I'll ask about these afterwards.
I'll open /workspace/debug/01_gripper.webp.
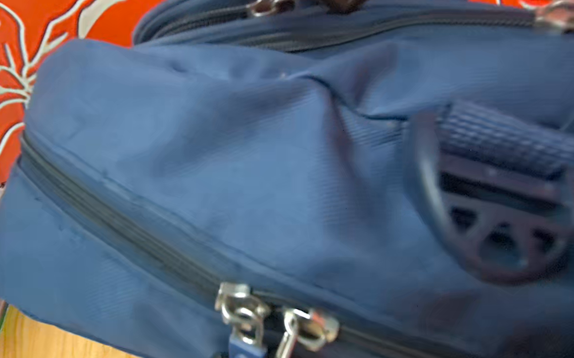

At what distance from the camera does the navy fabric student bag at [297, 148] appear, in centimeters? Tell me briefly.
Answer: Depth: 8.6 centimeters.
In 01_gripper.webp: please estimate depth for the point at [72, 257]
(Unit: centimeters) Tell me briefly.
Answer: Close to 9.8 centimeters.
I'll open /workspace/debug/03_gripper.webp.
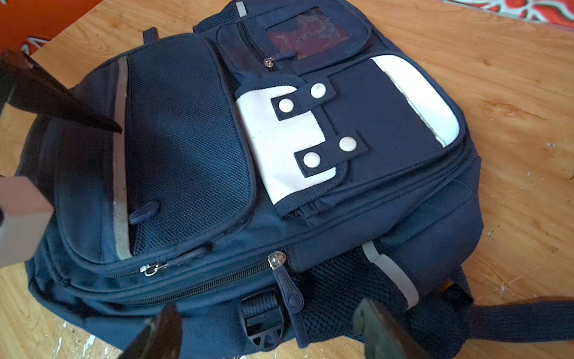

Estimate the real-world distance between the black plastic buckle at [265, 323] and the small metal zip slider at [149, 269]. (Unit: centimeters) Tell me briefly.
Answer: Approximately 8.7 centimeters.
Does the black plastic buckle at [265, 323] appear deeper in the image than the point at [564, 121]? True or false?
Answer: false
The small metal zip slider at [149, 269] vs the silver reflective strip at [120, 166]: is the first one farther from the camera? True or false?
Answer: false
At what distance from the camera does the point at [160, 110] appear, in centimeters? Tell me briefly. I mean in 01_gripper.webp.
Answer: Maybe 9.2 centimeters.
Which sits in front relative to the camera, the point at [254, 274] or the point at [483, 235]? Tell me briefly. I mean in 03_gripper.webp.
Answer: The point at [254, 274].
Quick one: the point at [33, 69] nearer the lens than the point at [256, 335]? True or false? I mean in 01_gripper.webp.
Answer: false
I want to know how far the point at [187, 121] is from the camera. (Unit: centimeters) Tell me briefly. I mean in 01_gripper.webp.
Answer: Depth: 8.9 centimeters.
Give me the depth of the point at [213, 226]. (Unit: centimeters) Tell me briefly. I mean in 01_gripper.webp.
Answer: Roughly 8.5 centimeters.
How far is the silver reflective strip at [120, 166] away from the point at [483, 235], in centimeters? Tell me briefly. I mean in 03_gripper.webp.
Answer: roughly 32.9 centimeters
